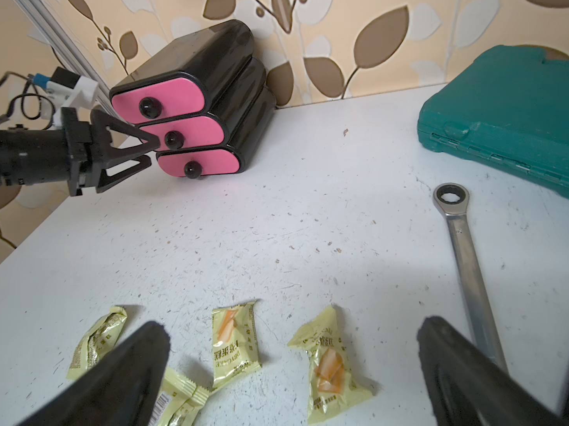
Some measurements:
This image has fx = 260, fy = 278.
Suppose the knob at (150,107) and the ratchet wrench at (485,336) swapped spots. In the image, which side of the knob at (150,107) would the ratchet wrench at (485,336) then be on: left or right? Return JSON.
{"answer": "left"}

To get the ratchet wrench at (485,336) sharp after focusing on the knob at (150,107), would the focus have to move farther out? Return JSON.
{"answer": "no"}

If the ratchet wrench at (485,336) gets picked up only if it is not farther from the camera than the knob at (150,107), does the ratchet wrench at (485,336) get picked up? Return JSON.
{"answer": "yes"}

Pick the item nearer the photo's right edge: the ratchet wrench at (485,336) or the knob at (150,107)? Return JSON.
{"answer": "the ratchet wrench"}

